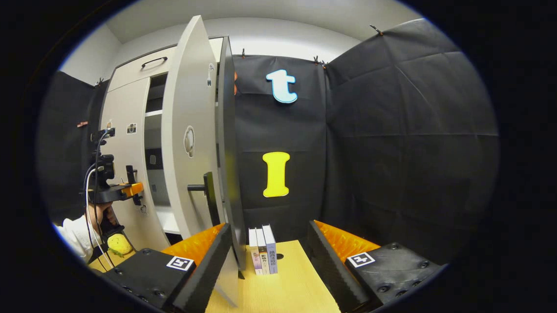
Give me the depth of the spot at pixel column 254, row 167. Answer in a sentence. As far as I can tell, the spot at pixel column 254, row 167 is 77.8 centimetres from the camera.
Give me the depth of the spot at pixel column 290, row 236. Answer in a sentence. As far as I can tell, the spot at pixel column 290, row 236 is 87.8 centimetres from the camera.
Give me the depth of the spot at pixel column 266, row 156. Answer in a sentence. As far as I can tell, the spot at pixel column 266, row 156 is 78.1 centimetres from the camera.
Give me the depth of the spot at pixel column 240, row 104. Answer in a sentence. As far as I can tell, the spot at pixel column 240, row 104 is 71.0 centimetres from the camera.
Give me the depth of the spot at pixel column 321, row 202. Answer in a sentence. As far as I can tell, the spot at pixel column 321, row 202 is 87.7 centimetres from the camera.
